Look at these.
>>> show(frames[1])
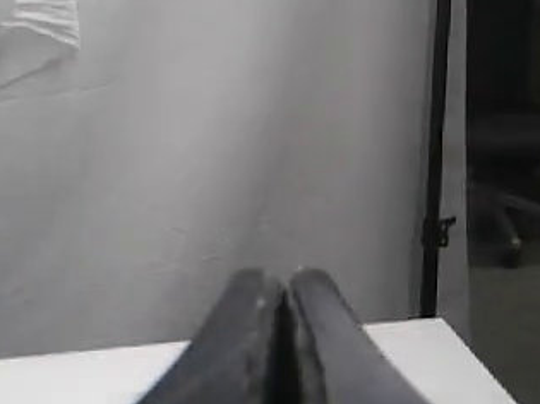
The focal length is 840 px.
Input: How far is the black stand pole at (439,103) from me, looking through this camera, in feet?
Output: 4.0 feet.
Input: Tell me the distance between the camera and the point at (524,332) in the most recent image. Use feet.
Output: 9.1 feet.
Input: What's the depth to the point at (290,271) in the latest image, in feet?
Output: 4.1 feet.
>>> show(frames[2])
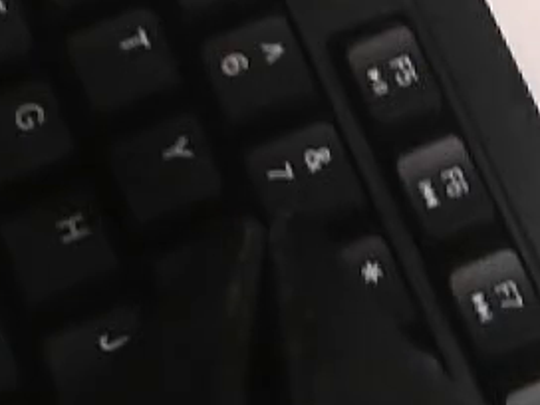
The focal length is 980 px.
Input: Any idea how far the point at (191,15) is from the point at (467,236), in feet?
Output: 0.2 feet.
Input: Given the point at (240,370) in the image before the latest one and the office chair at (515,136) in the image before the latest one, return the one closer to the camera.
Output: The point at (240,370) in the image before the latest one.
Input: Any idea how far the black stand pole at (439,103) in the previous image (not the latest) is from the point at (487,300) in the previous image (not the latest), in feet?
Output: 6.4 feet.
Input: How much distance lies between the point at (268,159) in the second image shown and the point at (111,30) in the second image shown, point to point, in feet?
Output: 0.1 feet.
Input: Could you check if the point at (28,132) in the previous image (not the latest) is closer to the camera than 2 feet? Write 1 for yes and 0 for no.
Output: 0
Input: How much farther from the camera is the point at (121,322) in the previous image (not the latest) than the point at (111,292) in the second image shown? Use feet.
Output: 3.4 feet.
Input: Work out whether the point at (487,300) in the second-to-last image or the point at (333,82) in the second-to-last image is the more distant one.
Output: The point at (487,300) in the second-to-last image.
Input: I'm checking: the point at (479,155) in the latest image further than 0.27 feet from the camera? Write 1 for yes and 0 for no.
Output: 1
